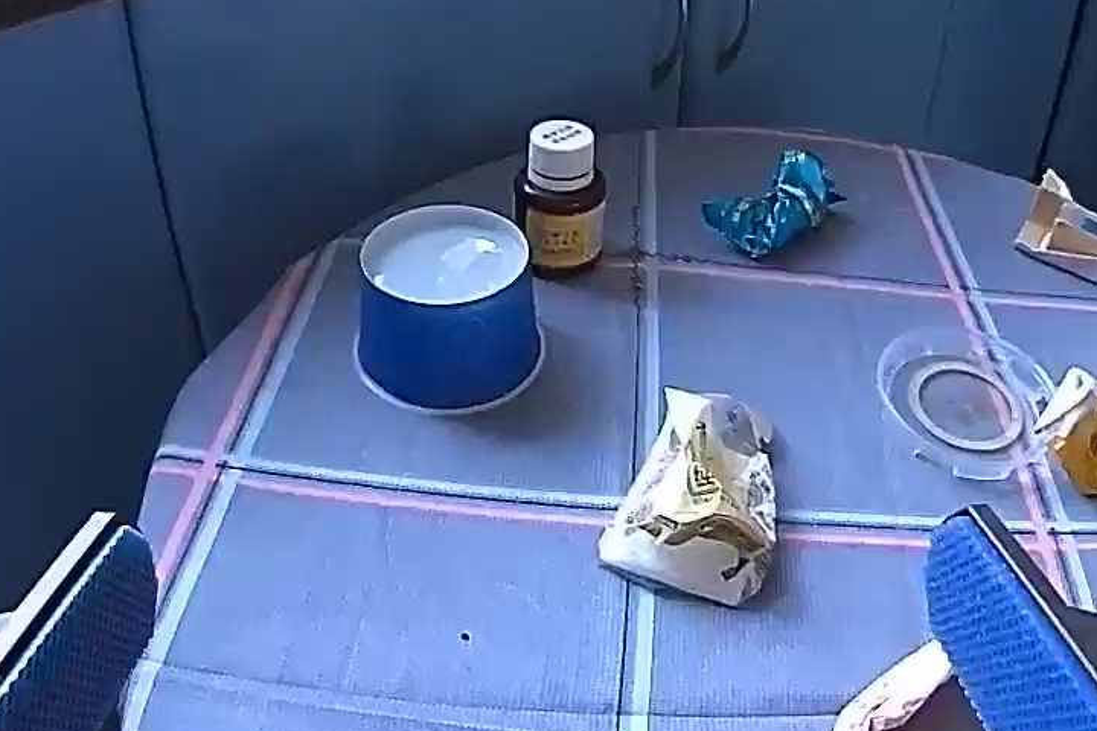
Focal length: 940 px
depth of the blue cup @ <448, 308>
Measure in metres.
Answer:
0.364 metres.
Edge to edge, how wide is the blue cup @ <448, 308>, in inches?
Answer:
2.9 inches.
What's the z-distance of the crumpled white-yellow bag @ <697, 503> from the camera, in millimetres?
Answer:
316 millimetres.
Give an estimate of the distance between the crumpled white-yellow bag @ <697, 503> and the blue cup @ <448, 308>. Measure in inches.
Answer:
4.8 inches.
